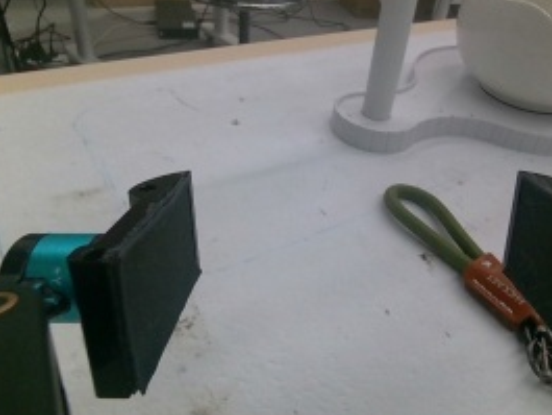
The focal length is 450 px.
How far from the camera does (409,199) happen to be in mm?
255

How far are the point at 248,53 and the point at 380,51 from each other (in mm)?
172

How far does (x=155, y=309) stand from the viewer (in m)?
0.083

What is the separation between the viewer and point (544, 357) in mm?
171

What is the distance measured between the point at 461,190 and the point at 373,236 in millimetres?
75

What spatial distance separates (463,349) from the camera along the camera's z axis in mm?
183

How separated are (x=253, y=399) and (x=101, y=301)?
0.108 metres

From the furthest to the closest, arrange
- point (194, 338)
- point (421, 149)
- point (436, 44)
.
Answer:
point (436, 44) > point (421, 149) > point (194, 338)

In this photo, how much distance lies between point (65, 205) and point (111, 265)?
185 millimetres

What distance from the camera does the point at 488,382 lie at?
17.2cm

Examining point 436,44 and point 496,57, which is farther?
point 436,44

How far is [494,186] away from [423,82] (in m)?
0.121

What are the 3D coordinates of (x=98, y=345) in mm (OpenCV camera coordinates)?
(-28, 22, 75)

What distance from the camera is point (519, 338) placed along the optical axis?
187 millimetres

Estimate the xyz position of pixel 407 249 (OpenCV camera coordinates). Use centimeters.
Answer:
(6.7, 2.1, 22.6)

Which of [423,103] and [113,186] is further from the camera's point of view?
[423,103]

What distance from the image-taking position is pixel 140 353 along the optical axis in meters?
0.078

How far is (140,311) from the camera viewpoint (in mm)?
78

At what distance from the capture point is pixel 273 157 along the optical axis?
0.281 m

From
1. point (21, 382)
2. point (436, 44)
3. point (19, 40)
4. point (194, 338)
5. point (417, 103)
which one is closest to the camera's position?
point (21, 382)

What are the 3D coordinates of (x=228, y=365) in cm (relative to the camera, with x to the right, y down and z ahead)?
(-1.8, 5.9, 17.3)

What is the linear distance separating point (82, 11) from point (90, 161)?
63.55 inches

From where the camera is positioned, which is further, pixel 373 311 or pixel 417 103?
pixel 417 103
